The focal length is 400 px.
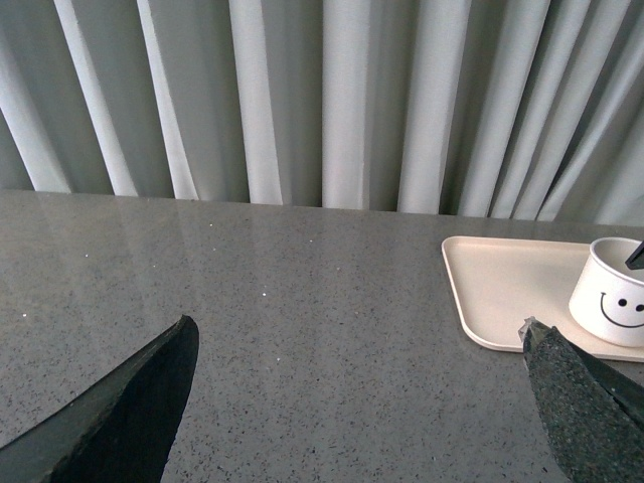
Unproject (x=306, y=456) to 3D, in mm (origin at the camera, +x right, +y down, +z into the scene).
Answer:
(-12, 164, 314)

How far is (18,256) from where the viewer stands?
0.563m

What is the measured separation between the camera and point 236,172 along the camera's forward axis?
716mm

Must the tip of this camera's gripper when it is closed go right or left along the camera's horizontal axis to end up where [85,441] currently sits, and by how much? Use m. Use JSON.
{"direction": "left", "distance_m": 0.045}

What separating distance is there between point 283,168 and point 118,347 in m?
0.373

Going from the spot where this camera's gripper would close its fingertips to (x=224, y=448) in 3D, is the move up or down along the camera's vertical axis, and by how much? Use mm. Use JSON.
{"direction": "down", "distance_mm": 138}

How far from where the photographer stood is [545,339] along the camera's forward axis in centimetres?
9.0

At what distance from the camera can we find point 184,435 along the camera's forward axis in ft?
1.071

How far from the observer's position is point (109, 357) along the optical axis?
0.399m

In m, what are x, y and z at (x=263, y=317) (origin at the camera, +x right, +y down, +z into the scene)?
(-0.065, 0.078, 0.452)

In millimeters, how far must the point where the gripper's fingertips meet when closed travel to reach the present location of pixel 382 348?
326

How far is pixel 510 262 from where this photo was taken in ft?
1.829

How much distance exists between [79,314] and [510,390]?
18.20 inches

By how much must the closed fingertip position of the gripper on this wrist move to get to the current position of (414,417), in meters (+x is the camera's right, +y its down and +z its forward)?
(0.071, 0.125, 0.243)

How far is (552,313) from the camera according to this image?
18.26 inches

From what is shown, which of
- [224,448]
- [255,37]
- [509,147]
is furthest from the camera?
[509,147]

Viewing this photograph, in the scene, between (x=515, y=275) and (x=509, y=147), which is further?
(x=509, y=147)

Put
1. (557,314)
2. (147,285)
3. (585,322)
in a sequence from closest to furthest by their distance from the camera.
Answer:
(585,322)
(557,314)
(147,285)

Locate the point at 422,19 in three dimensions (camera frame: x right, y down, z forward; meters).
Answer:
(0.133, -0.301, 0.525)

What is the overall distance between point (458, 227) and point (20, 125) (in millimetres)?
745

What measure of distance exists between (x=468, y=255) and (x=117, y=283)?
0.476 m

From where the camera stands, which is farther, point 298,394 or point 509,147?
point 509,147

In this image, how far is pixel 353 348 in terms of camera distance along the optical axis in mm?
413

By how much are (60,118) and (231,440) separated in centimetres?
64.7

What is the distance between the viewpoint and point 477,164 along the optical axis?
0.631m

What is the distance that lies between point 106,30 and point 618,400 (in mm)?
712

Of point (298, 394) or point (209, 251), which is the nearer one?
point (298, 394)
